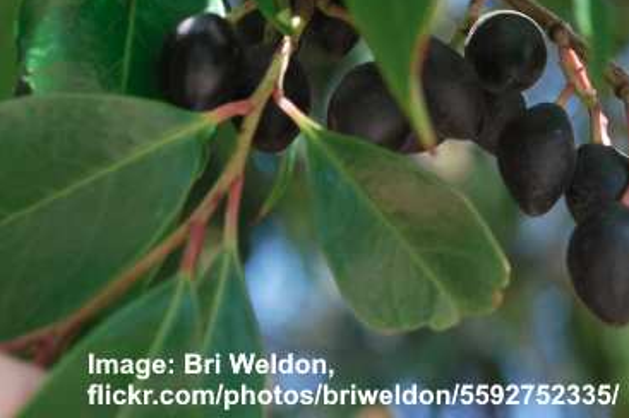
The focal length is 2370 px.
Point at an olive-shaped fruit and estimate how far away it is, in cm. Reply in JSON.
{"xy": [611, 262], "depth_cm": 26.5}
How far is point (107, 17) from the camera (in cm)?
27.7
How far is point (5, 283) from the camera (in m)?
0.251
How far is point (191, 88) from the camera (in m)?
0.264
